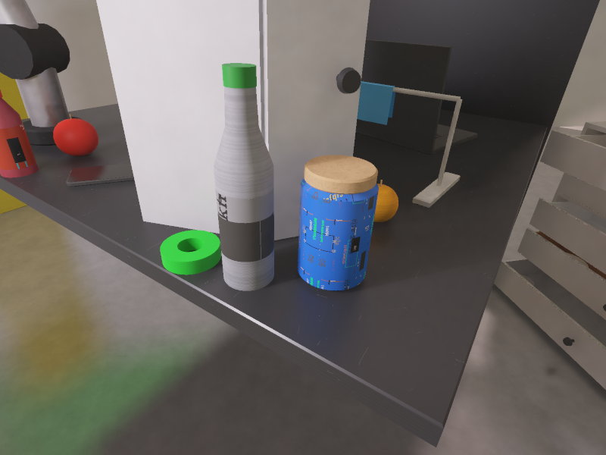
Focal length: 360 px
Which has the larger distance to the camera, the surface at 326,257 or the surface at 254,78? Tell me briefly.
Probably the surface at 326,257.
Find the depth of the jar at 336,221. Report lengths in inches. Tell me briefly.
Looks like 14.2 inches.
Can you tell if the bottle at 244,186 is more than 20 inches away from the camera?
no
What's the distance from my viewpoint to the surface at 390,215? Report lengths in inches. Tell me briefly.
Approximately 21.1 inches.
